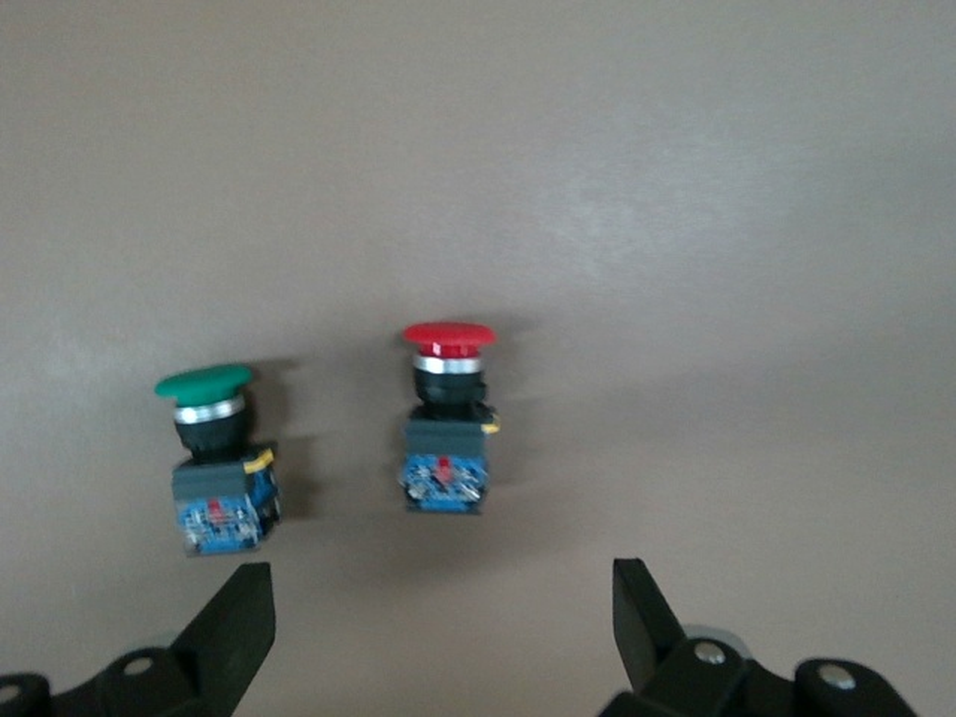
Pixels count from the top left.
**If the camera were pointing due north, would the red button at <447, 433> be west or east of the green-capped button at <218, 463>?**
east

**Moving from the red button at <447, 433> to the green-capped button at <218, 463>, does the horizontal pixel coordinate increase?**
no

